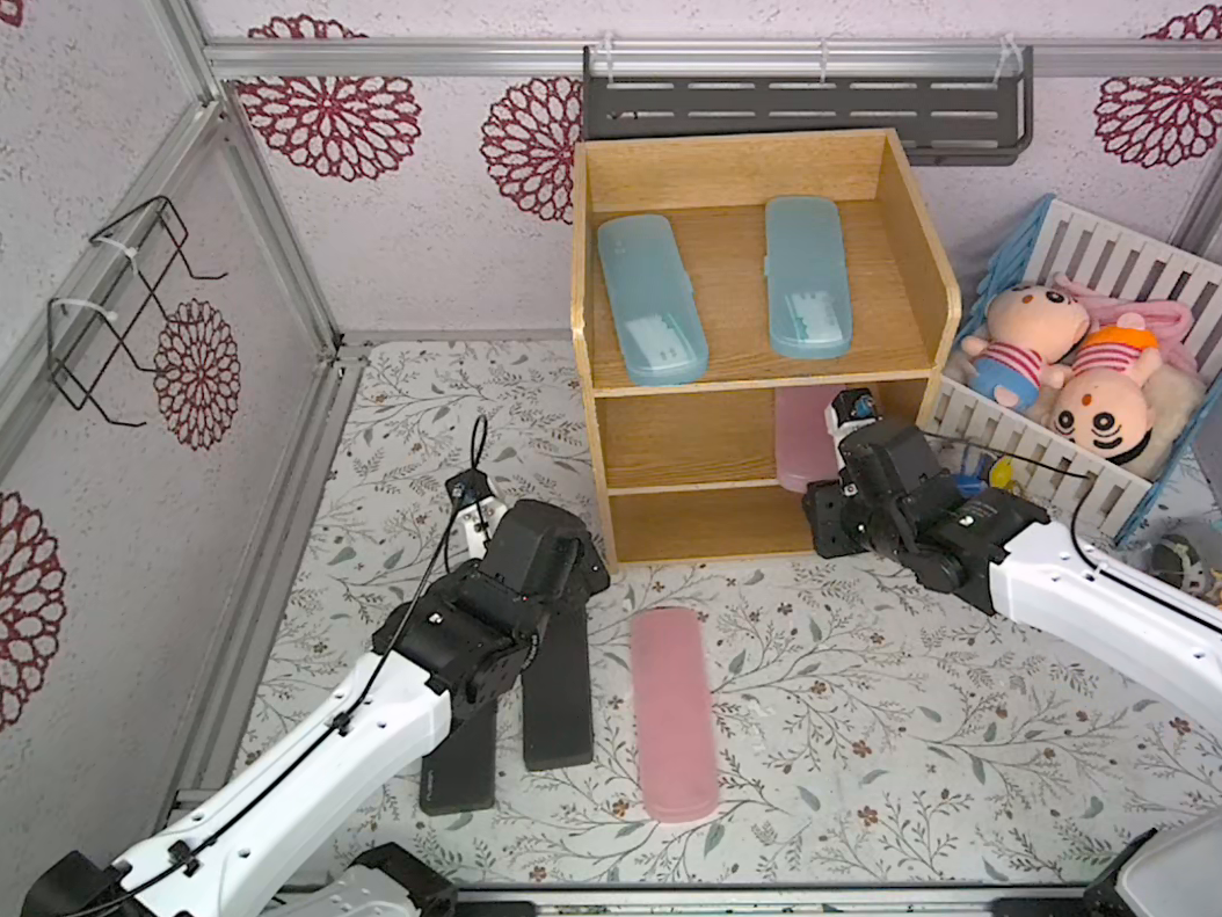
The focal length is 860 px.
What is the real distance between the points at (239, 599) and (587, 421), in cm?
55.5
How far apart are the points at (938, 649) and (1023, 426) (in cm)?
28.4
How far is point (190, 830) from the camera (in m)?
0.440
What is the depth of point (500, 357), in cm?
121.9
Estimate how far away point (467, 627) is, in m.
0.579
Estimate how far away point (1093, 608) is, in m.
0.533
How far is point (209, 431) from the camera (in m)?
0.997
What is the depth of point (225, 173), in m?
1.035
